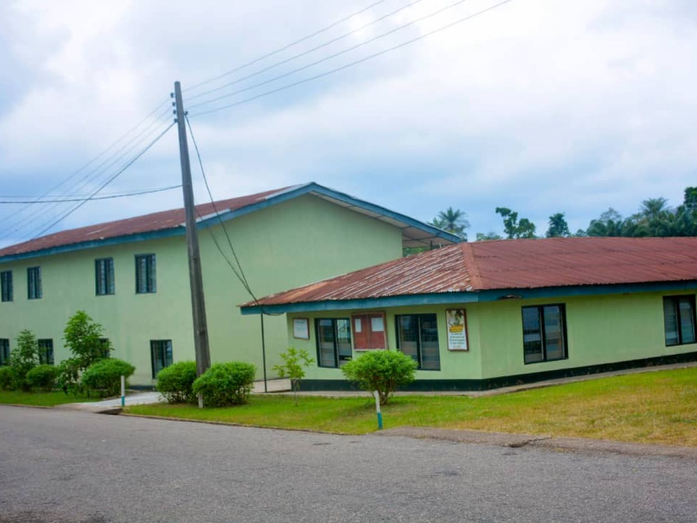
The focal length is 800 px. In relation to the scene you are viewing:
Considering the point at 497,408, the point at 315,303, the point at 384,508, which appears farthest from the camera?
the point at 315,303

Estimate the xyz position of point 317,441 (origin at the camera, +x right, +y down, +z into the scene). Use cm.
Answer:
(-54, 313, 1396)

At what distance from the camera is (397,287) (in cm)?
2151

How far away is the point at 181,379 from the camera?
22975 millimetres

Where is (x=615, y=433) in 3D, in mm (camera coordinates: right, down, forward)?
(3825, 2473, 11421)

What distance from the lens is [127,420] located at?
67.9 ft

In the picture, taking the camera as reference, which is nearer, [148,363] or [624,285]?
[624,285]

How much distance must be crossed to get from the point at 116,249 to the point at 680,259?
2090cm

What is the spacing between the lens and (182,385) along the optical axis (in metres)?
23.1

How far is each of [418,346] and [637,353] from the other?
6.38 meters

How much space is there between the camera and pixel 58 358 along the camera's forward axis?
3604cm

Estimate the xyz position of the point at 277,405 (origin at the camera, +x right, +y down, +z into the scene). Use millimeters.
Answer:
(-1844, 3726, 20816)

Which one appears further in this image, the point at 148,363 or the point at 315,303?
the point at 148,363

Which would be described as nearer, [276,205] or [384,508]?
[384,508]

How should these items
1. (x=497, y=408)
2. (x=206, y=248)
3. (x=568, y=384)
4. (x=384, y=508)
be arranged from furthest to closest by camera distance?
(x=206, y=248)
(x=568, y=384)
(x=497, y=408)
(x=384, y=508)

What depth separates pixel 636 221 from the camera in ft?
213

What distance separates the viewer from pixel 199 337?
72.4 ft

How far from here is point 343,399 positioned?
67.9ft

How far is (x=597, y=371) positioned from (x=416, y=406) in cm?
686

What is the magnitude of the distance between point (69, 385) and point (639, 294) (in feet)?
63.8

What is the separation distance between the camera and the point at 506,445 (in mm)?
11471

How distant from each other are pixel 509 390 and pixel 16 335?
28115 millimetres

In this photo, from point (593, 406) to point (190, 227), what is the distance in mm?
12276
